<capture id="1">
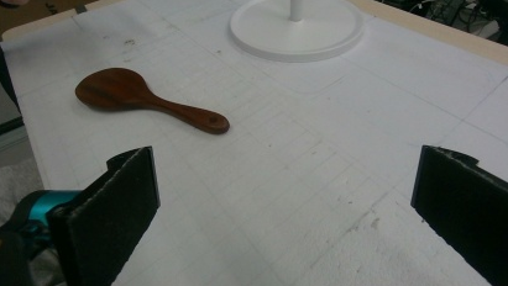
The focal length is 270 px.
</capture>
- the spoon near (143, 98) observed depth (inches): 12.5
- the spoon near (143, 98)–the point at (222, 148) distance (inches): 4.8
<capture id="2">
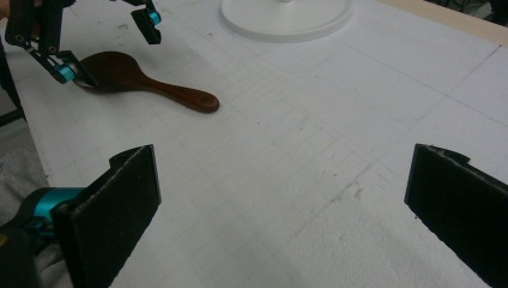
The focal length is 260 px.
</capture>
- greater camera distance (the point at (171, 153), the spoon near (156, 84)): spoon near (156, 84)
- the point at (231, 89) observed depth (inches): 12.2
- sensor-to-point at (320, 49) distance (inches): 13.5
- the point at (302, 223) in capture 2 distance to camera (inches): 8.2
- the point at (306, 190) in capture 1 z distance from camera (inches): 9.4
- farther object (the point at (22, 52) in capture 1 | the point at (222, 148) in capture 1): point at (22, 52) in capture 1
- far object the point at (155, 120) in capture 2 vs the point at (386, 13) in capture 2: point at (386, 13) in capture 2
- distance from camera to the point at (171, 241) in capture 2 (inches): 8.2
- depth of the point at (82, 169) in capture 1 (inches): 10.7
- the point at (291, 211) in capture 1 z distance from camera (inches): 8.9
